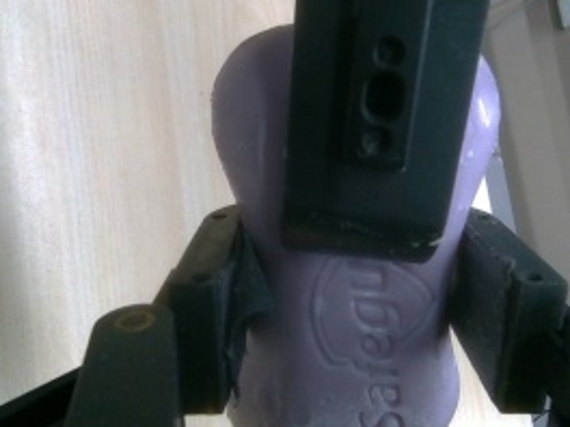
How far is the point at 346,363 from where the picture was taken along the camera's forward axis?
83mm

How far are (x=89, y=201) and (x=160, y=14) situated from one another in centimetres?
10.2

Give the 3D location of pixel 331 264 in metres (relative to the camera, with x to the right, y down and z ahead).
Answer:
(0.008, 0.009, 0.080)

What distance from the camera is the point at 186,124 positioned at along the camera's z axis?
22.9cm

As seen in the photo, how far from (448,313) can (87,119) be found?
16.3cm

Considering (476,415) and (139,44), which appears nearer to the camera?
(139,44)

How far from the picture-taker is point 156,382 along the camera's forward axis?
57mm

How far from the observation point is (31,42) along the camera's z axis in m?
0.180

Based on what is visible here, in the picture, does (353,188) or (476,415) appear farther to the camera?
(476,415)

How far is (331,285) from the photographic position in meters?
0.081

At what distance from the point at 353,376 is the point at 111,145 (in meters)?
0.153

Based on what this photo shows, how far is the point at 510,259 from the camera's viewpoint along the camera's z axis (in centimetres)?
7.4

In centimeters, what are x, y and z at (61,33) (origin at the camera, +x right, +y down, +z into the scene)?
(-8.9, -7.2, 18.9)

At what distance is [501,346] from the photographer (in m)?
0.072

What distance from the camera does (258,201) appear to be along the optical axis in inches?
3.18

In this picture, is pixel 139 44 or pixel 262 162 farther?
pixel 139 44

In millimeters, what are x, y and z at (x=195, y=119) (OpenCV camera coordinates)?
(-44, -47, 234)

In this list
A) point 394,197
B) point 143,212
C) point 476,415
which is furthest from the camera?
point 476,415

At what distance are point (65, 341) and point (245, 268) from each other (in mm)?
121

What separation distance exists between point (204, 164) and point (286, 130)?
0.163m

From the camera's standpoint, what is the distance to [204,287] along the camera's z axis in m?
0.070

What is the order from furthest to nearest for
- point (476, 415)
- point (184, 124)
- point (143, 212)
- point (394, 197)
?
1. point (476, 415)
2. point (184, 124)
3. point (143, 212)
4. point (394, 197)

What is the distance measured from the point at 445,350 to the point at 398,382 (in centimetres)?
1.1
